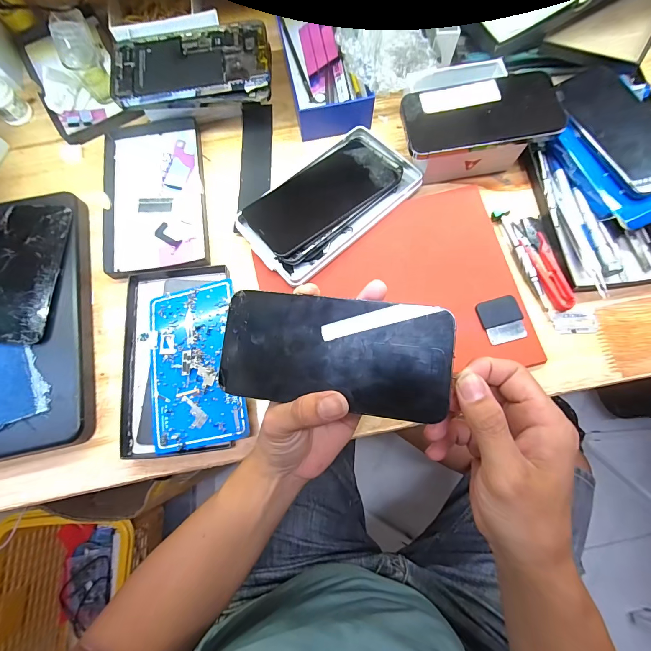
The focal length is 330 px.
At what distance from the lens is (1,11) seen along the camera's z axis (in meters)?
0.38

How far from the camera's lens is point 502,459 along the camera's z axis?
193 mm

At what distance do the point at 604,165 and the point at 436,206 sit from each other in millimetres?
161

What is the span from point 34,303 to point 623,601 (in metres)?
1.34

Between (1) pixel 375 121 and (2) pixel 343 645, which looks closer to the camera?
(2) pixel 343 645

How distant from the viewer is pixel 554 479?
0.627ft

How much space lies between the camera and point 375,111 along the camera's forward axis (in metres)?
0.39

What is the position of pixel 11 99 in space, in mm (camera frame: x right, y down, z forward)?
(-346, -249, 368)

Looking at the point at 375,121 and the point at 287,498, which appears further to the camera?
the point at 375,121

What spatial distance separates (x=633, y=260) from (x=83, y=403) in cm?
54.6

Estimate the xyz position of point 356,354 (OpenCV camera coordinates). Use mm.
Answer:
(21, 20, 229)

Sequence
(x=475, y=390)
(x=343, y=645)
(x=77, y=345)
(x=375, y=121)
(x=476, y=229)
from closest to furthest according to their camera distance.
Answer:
(x=475, y=390) → (x=343, y=645) → (x=77, y=345) → (x=476, y=229) → (x=375, y=121)

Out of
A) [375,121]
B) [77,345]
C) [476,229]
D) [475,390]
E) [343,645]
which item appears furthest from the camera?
[375,121]

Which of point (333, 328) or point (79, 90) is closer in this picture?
point (333, 328)

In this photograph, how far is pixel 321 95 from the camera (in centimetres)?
38.9

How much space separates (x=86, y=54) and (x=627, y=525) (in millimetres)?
1387

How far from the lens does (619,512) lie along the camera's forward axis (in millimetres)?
862

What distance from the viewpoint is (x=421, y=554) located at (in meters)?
0.49

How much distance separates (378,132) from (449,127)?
0.09 m

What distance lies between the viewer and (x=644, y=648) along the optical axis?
2.593 ft

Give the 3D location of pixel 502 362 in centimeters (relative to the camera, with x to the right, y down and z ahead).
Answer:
(11.8, 2.5, 22.3)

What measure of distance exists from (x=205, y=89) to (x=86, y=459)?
37.0 centimetres

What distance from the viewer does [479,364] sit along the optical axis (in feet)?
0.73
